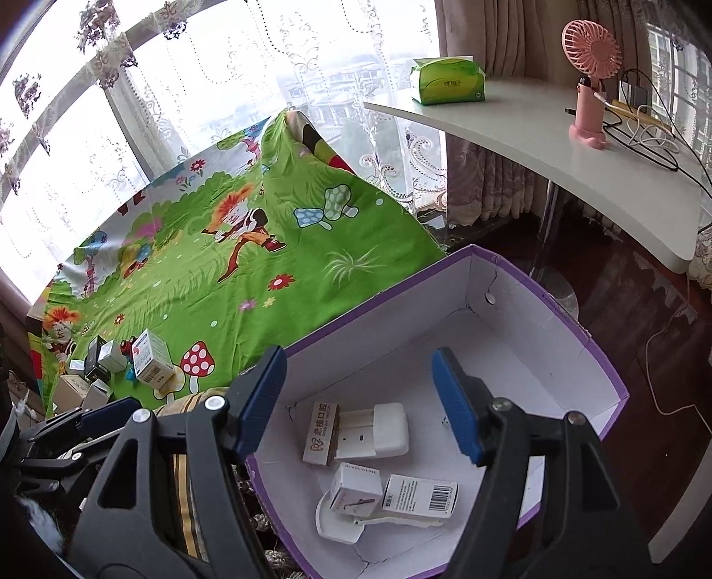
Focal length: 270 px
Input: Need the closer of the spot at pixel [300, 276] and the spot at pixel [434, 81] to the camera.
Output: The spot at pixel [300, 276].
Input: Estimate depth: the spot at pixel [194, 132]. No need to be exact.
Output: 56 centimetres.
Input: need distance the spot at pixel [300, 276] to the spot at pixel [434, 81]
No need to be exact.
Output: 41 centimetres.
